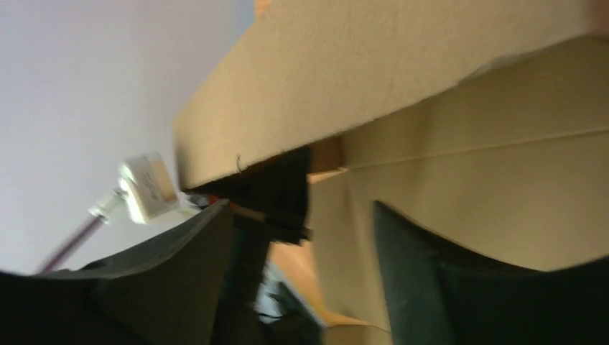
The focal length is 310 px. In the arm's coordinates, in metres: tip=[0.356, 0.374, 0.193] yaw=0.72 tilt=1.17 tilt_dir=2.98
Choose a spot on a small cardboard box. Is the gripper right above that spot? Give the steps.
Small cardboard box: pixel (330, 68)
Going straight down, the gripper lands at: (477, 181)
Error right in the picture ≈ 0.050 m (measured parallel to the ground, though from here the point appears left of the landing spot)
Error up in the picture ≈ 0.054 m
Picture right, in the arm's axes = (cos(yaw), sin(yaw)) = (cos(0.72), sin(0.72)) = (0.752, 0.659)
Picture up, in the arm's axes = (-sin(yaw), cos(yaw)) = (-0.659, 0.752)
Move = error right · picture right + error up · picture up = 0.050 · (0.752, 0.659) + 0.054 · (-0.659, 0.752) = (0.002, 0.074) m
Goal = tip + move = (0.356, 0.374) + (0.002, 0.074) = (0.358, 0.448) m
Distance to move = √(0.002² + 0.074²) = 0.074 m
Lined up (within 0.02 m)? 0.074 ≥ 0.02, so no
